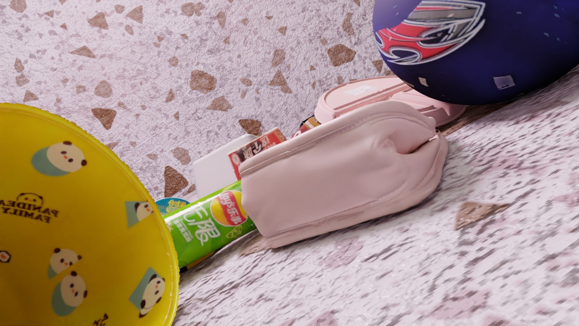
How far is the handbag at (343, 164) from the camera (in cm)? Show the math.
Edges: (248, 214), (442, 134)
Real span ≈ 22.9 cm
Apparent span = √((442 − 248)² + (214 − 134)²) = 210 px
Focal length ≈ 420 px
Depth = focal length × real span ÷ apparent span = 420 × 22.9 ÷ 210 = 45.8 cm
